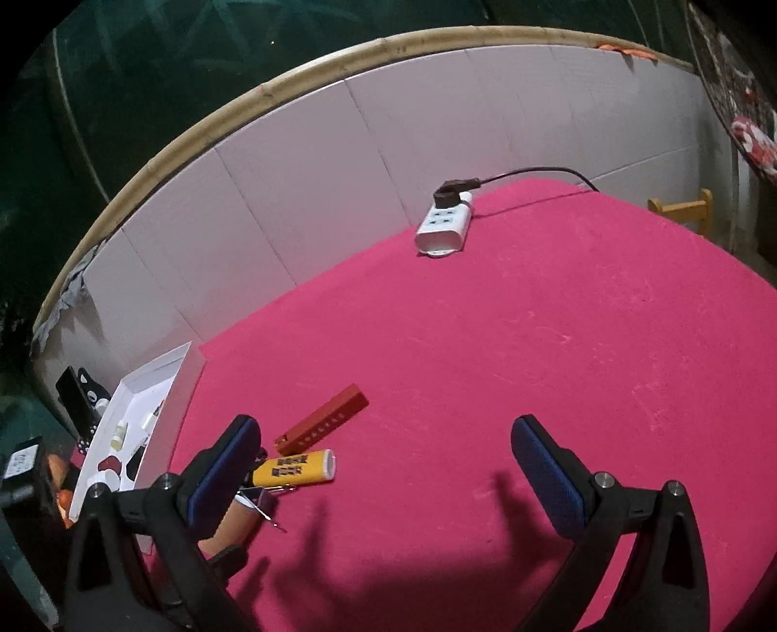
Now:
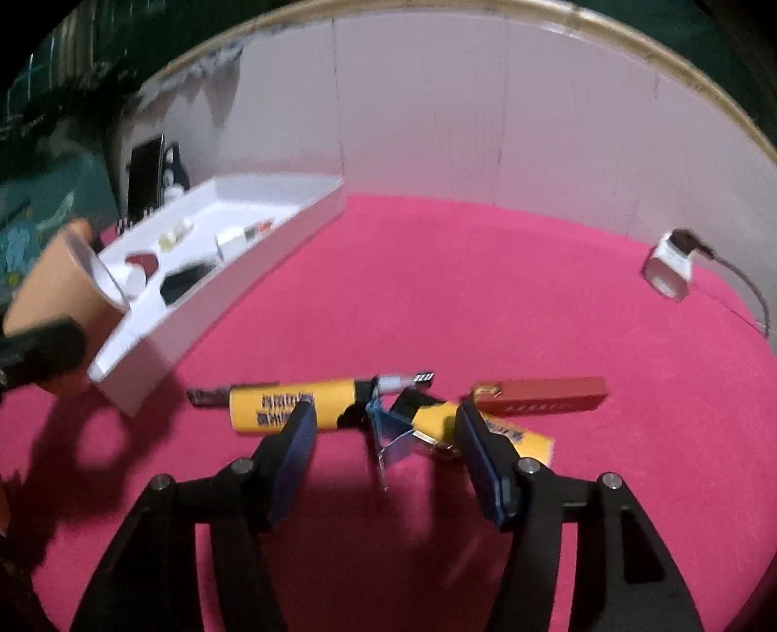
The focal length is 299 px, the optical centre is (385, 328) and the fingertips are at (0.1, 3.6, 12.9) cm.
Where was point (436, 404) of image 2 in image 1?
[261, 465]
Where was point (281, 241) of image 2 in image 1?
[175, 406]
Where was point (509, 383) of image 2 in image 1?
[293, 429]
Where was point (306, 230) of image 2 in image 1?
[187, 388]
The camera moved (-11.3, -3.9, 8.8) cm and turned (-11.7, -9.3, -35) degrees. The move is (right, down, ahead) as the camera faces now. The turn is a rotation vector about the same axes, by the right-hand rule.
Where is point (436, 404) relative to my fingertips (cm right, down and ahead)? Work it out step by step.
In image 1: (261, 465)
Lens distortion: too large to triangulate
Estimated depth ≈ 13.7 cm
Right of the camera = (x - centre x) * depth / focal length = (436 - 385) * 13.7 / 299 = 2.3 cm
Down from the camera = (y - centre y) * depth / focal length = (404 - 328) * 13.7 / 299 = 3.5 cm
Offset = (right, down, depth) - fingertips = (2.3, 3.5, 13.7) - (0.1, 3.6, 12.9) = (2.2, -0.1, 0.8) cm
Would closing now pinch that exact spot? maybe
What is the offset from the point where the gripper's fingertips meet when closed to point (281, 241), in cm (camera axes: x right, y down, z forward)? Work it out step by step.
In image 1: (175, 406)
Lens distortion: too large to triangulate
Estimated depth ≈ 23.8 cm
Right of the camera ≈ -8.9 cm
Down from the camera ≈ -7.4 cm
Offset = (right, down, depth) - fingertips = (-8.9, -7.4, 23.8) - (0.1, 3.6, 12.9) = (-9.0, -11.0, 10.9) cm
Would closing now pinch that exact spot? no
